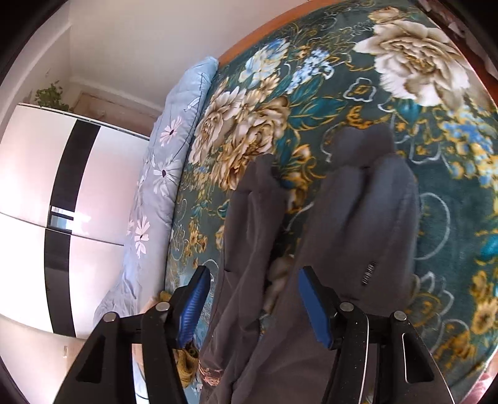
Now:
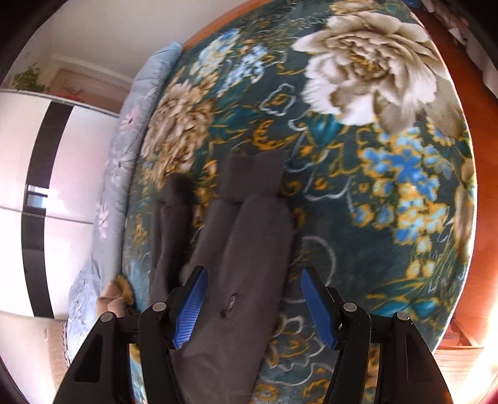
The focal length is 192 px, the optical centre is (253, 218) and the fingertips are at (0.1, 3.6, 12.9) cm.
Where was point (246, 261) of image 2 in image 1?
[387, 221]
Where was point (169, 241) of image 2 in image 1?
[266, 230]
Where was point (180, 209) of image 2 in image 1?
[279, 192]
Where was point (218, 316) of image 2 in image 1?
[348, 295]
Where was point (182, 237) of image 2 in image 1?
[280, 223]
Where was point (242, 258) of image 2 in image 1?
[381, 219]
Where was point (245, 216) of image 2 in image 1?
[383, 173]
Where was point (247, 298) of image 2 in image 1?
[388, 261]
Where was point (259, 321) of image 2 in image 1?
[400, 285]
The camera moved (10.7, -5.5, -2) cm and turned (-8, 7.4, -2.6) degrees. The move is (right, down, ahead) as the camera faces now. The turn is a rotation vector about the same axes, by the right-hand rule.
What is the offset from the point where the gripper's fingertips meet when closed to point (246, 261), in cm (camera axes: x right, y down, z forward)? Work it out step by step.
In image 1: (387, 221)
Lens distortion: too large to triangulate
Depth by eye ≈ 17.9 cm
Right of the camera = (x - centre x) · depth / focal length = (246 - 253) · 17.9 / 192 = -0.7 cm
Down from the camera = (y - centre y) · depth / focal length = (261 - 218) · 17.9 / 192 = 4.0 cm
From the fingertips = (right, down, depth) - fingertips = (-0.7, 4.0, 17.9) - (0.1, 3.6, 12.9) = (-0.8, 0.4, 5.0) cm
Between the fingers? no
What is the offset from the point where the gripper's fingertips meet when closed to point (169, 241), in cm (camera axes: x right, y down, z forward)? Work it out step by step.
In image 1: (266, 230)
Lens distortion: too large to triangulate
Depth by eye ≈ 25.6 cm
Right of the camera ≈ -12.0 cm
Down from the camera ≈ 3.2 cm
From the fingertips = (right, down, depth) - fingertips = (-12.0, 3.2, 25.6) - (0.1, 3.6, 12.9) = (-12.1, -0.4, 12.7) cm
Between the fingers? no
